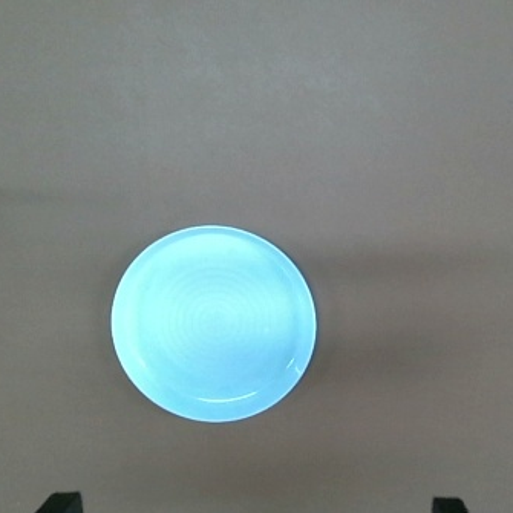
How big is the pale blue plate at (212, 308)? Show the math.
Actual span ≈ 18.4 cm
Edge pixels: (143, 253), (284, 394)
Span in pixels = √((284 − 143)² + (394 − 253)²) = 199 px
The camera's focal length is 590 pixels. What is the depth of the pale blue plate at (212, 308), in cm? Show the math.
Depth = focal length × actual span / span in pixels = 590 × 18.4 / 199 = 54.6 cm
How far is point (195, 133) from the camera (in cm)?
51.7
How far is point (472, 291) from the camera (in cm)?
55.8
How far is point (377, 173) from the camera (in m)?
0.531
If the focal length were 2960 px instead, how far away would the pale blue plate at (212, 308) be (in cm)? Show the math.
Depth = focal length × actual span / span in pixels = 2960 × 18.4 / 199 = 273.7 cm
